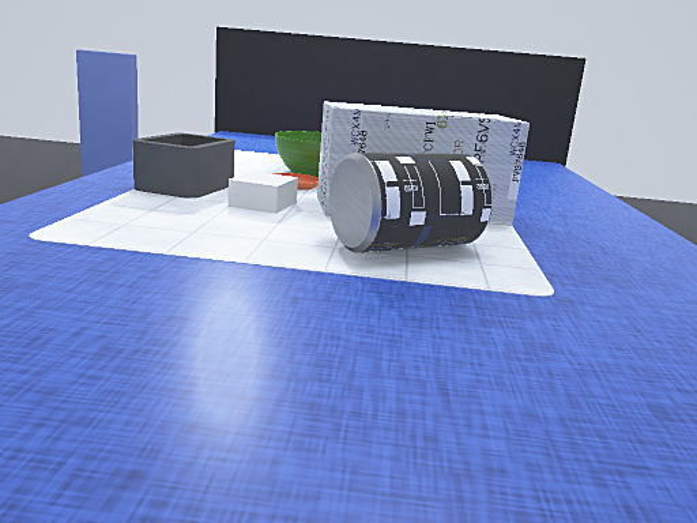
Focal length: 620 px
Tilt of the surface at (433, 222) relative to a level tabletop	77°
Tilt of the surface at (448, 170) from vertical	51°
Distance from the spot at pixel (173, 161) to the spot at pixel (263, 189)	9.6 cm
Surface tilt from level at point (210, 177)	90°
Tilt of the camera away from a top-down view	72°
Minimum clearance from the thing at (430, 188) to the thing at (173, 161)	16.7 cm
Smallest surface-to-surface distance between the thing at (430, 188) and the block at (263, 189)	8.4 cm
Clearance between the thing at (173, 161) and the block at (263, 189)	3.8 cm
